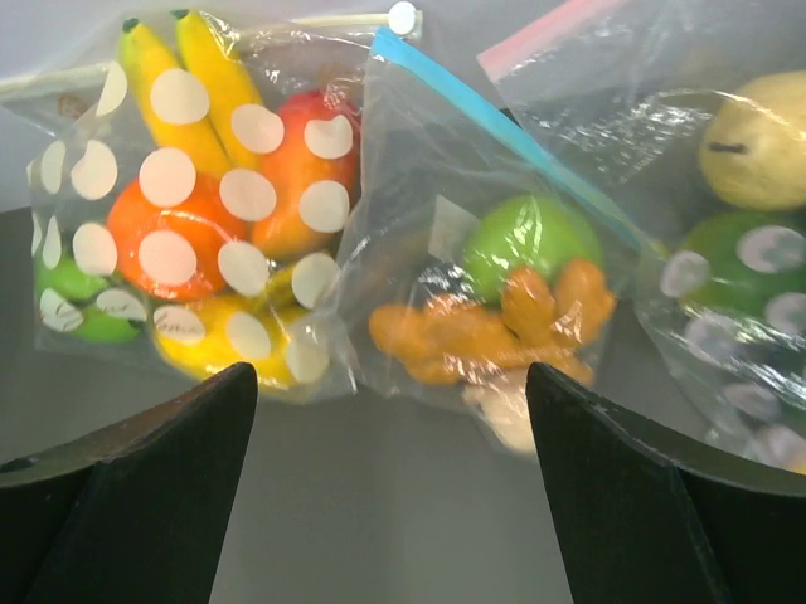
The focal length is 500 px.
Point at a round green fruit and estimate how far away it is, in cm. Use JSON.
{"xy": [533, 232], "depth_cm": 24.8}
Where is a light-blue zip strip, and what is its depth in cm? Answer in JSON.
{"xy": [387, 44], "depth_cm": 23.5}
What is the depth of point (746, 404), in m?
0.26
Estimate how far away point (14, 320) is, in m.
0.37
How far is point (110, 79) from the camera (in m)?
0.25
